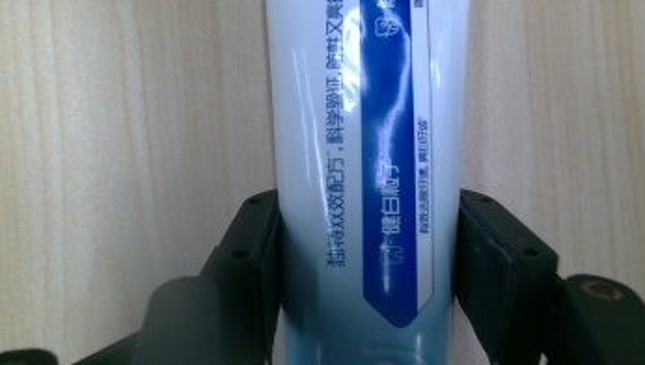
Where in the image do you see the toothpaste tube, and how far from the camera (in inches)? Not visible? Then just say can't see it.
(362, 161), 2.9 inches
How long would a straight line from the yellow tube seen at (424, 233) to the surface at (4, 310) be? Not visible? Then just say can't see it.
can't see it
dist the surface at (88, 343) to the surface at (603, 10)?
The distance separating the surface at (88, 343) and the surface at (603, 10) is roughly 6.6 inches.
